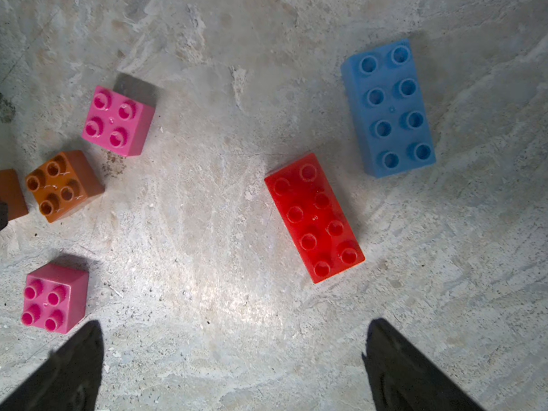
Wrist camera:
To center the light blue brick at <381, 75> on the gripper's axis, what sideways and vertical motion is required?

7.7 cm to the right and 5.6 cm up

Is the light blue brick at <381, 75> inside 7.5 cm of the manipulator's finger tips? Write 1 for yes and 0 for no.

0

